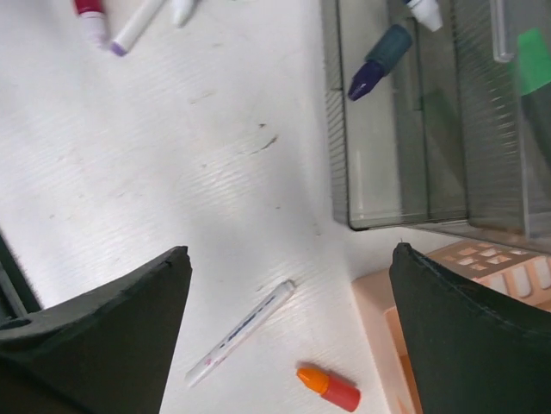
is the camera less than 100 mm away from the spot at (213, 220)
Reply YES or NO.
NO.

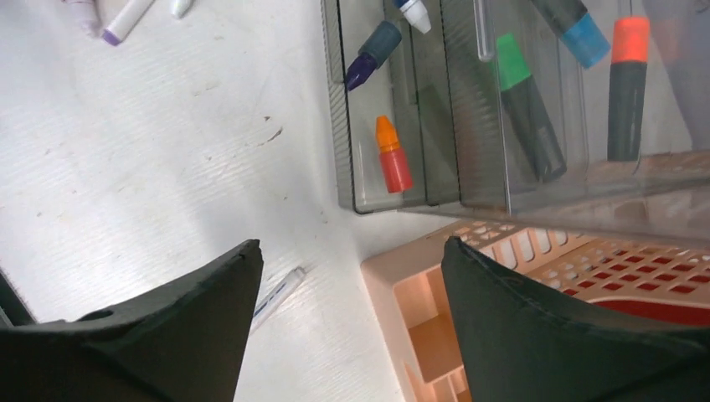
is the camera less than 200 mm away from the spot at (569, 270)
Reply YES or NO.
NO.

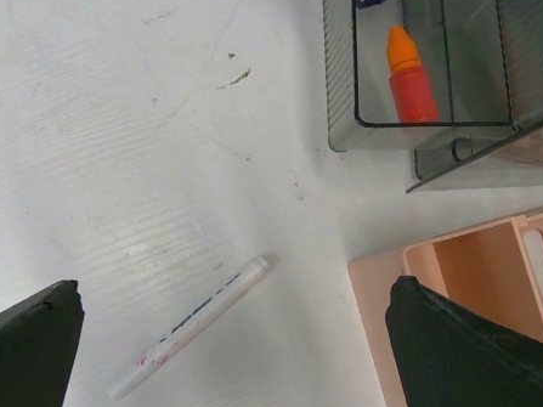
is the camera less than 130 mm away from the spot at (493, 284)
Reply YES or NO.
NO.

